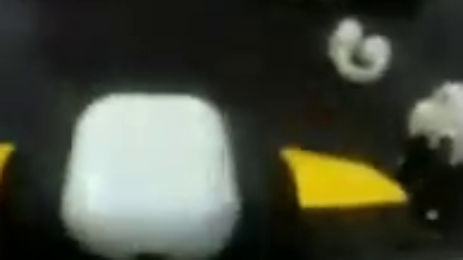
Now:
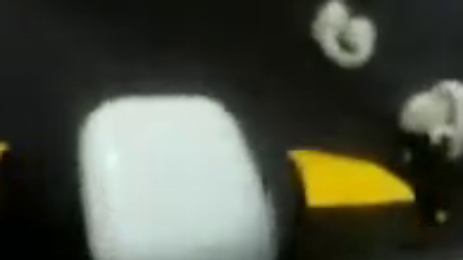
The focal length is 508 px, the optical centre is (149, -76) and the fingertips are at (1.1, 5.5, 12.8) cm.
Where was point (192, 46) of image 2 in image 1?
[209, 69]
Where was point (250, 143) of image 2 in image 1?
[228, 128]
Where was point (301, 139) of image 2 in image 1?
[296, 144]
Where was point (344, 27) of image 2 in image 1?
[358, 44]
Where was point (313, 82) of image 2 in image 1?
[336, 106]
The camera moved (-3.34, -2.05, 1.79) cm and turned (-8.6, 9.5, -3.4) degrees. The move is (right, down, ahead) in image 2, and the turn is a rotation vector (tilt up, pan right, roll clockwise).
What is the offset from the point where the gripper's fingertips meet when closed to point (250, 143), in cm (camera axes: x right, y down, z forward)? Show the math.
Same point in image 1: (228, 128)
Lens distortion: noticeable, but triangulation still works here
Corrected for the turn = (228, 128) rotated by (8.6, -9.5, 3.4) degrees = (132, 44)
Parallax in x = 132 - 250 = -118 px
Pixels from centre = 132 - 149 = -17 px
Depth = (focal length * move right - pixels from centre * move ahead) / parallax = (508 * (-3.34) - (-17) * 1.79) / (-118) = (-1696.72 - (-30.43)) / (-118) = -1666.29 / (-118) = 14.1 cm
Right of the camera ≈ 3.1 cm
Down from the camera ≈ 6.7 cm
From the fingertips = (right, down, depth) - fingertips = (3.1, 6.7, 14.1) - (1.1, 5.5, 12.8) = (2.0, 1.2, 1.3) cm
Is that point where the fingertips would close? maybe
